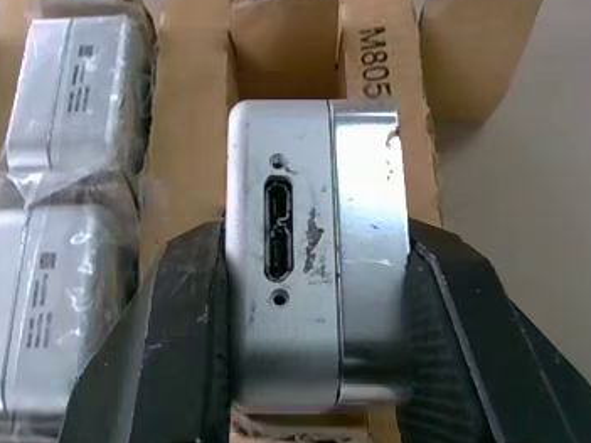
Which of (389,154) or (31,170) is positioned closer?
(389,154)

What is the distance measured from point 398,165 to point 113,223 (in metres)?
0.061

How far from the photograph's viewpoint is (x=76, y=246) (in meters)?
0.117

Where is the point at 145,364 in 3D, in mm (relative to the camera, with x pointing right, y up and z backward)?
(-15, -14, -64)

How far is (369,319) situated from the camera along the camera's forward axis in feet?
0.262

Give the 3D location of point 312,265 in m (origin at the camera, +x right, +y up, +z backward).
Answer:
(0.002, -0.005, -0.082)

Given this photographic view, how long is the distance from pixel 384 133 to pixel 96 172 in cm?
6.1

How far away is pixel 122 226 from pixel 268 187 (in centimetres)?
5.2

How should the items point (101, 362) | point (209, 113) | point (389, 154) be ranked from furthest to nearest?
1. point (209, 113)
2. point (389, 154)
3. point (101, 362)

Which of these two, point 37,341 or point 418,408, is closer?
point 418,408

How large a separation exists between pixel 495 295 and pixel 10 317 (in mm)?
82

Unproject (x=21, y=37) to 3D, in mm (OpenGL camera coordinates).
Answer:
(-66, 44, -154)

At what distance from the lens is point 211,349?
6.6 centimetres

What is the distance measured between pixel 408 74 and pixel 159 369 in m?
0.103

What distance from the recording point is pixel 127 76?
13.6 centimetres

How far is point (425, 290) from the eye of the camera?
76 millimetres

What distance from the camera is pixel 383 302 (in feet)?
0.265

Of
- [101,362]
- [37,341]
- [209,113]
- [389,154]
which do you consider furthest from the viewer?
[209,113]

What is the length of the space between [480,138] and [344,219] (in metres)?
0.106

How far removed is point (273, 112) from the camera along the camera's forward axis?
0.089 m

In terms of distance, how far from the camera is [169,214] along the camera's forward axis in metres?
0.134

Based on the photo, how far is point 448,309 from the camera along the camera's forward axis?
71mm

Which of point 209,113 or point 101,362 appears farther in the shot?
point 209,113
